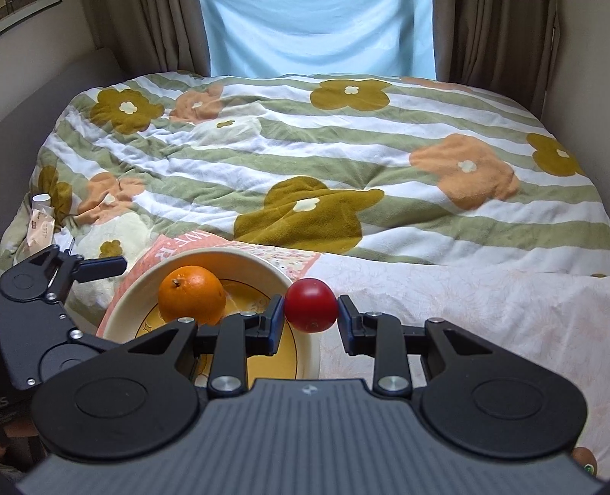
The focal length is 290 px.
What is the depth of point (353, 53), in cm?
115.5
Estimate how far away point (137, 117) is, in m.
0.880
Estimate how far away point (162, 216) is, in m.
0.638
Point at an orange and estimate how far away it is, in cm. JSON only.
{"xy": [191, 291], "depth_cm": 20.9}
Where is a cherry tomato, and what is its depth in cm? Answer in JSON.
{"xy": [310, 305], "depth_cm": 13.1}
